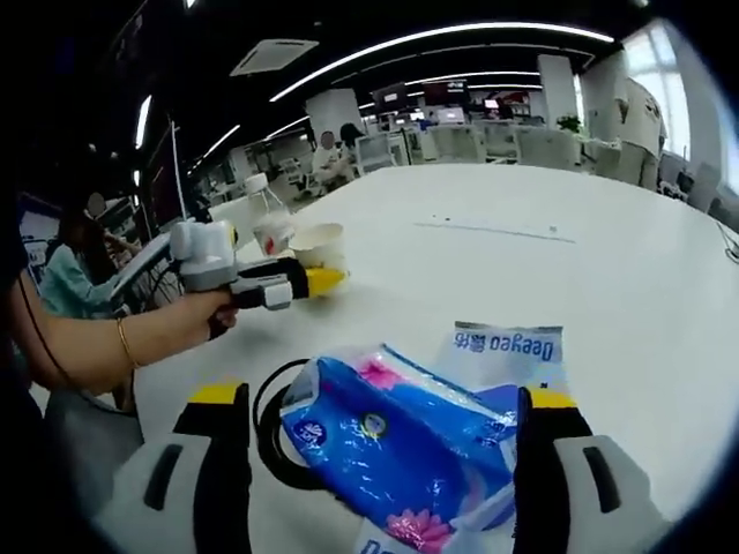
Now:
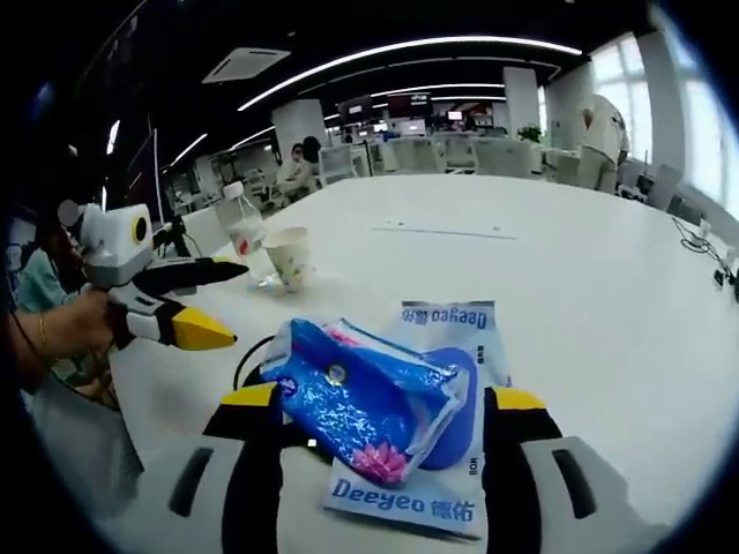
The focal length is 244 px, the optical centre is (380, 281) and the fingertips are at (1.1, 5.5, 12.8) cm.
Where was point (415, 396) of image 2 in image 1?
[471, 465]
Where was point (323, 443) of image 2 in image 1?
[354, 502]
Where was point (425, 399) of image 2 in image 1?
[484, 473]
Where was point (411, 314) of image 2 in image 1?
[466, 339]
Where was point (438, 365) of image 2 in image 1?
[496, 410]
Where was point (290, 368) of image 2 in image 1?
[316, 411]
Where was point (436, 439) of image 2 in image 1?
[489, 517]
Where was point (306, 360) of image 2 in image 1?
[337, 404]
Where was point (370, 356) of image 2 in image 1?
[416, 405]
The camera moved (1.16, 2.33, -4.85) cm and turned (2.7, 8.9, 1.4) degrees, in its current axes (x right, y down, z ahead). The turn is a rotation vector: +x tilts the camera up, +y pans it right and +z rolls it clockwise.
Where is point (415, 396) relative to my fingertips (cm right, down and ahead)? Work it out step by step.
Same point in image 1: (471, 465)
Lens distortion: too large to triangulate
Estimated depth ≈ 14.2 cm
Right of the camera ≈ 2.2 cm
Down from the camera ≈ 7.4 cm
Offset = (right, down, depth) - fingertips = (2.2, 7.4, 14.2) - (1.1, 5.5, 12.8) = (1.1, 1.9, 1.4) cm
If I closed now, would that point be between the fingertips? no
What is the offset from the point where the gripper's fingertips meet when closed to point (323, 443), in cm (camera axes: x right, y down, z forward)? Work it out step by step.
Same point in image 1: (354, 502)
Lens distortion: too large to triangulate
Estimated depth ≈ 13.7 cm
Right of the camera ≈ -3.9 cm
Down from the camera ≈ 11.2 cm
Offset = (right, down, depth) - fingertips = (-3.9, 11.2, 13.7) - (1.1, 5.5, 12.8) = (-5.0, 5.7, 0.9) cm
If I closed now, would that point be between the fingertips? no
